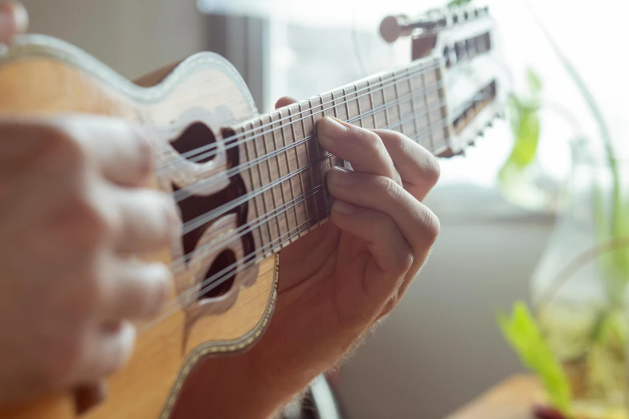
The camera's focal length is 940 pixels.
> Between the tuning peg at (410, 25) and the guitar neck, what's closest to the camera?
the guitar neck
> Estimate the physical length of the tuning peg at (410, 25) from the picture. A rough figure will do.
4 cm
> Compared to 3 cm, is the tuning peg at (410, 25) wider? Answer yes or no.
no
